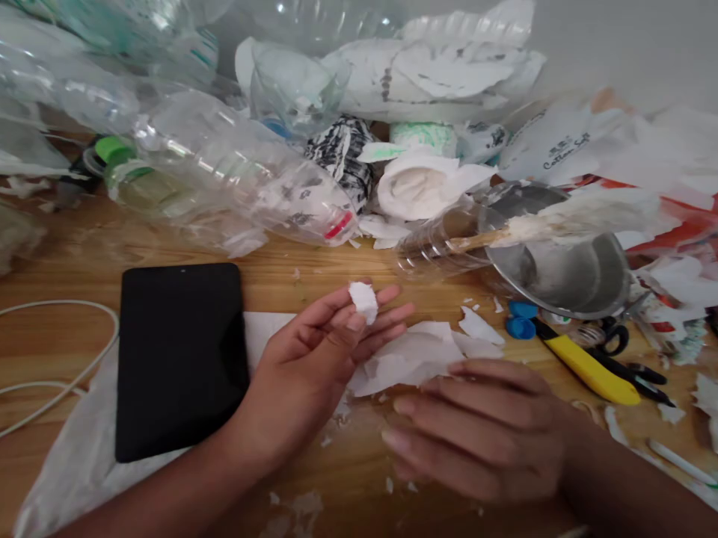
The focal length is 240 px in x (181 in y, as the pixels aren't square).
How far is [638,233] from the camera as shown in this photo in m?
0.306

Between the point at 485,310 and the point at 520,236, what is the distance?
5.57 inches

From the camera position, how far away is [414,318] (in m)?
0.239

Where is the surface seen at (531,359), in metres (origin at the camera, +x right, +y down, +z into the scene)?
(0.187, 0.130, 0.258)

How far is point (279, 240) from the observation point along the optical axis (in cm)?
22.7

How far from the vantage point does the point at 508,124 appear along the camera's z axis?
0.318 metres

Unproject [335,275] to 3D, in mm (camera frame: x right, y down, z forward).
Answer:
(-23, 9, 229)

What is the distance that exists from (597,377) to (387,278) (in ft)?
0.882

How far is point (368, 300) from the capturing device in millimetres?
181

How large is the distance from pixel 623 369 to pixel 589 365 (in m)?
0.064

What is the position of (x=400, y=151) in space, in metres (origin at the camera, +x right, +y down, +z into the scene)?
(0.035, -0.132, 0.201)

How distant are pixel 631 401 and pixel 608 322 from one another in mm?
109

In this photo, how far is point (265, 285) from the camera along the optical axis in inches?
8.27

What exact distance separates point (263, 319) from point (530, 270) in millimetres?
326

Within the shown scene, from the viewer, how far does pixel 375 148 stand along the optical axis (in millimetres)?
196

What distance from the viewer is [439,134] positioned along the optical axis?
0.207 m

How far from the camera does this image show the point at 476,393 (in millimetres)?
121
